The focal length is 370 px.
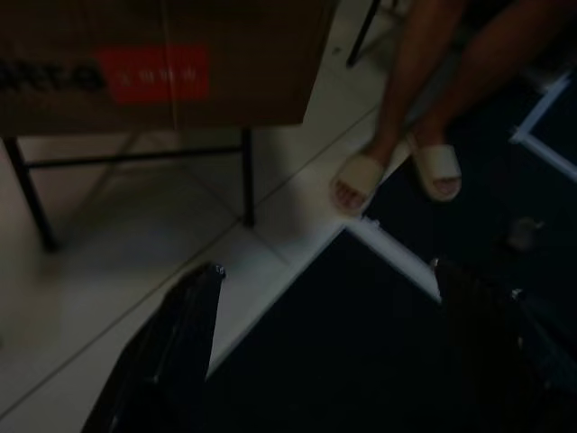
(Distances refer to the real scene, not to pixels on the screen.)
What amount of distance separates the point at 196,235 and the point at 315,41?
1.712ft

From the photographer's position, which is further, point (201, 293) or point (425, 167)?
point (425, 167)

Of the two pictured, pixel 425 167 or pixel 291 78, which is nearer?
pixel 291 78

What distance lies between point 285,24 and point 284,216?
0.513m

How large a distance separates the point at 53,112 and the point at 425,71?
750mm

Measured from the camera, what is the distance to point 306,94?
488 mm

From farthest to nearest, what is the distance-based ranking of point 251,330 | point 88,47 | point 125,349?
point 251,330 → point 88,47 → point 125,349

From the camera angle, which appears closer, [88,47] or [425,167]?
[88,47]

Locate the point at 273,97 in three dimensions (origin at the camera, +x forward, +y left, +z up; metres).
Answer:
(0.478, 0.023, 0.153)

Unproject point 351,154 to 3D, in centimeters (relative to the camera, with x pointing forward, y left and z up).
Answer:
(98.8, -16.2, 16.4)

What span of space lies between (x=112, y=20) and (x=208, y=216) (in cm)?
52.8

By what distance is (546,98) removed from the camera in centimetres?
123.8

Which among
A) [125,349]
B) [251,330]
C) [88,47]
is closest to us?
[125,349]

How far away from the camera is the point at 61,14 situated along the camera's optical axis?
33.2cm

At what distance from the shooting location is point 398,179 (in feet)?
3.117

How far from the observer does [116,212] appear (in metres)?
0.809

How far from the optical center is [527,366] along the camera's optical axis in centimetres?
6.6

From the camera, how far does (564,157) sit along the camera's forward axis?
1.136m

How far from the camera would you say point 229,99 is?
0.462 meters

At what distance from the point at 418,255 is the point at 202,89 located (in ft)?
2.044

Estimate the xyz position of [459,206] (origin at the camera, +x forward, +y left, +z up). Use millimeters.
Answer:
(949, -437, 25)

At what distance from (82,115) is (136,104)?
6.5 cm

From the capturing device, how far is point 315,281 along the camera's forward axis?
798 mm
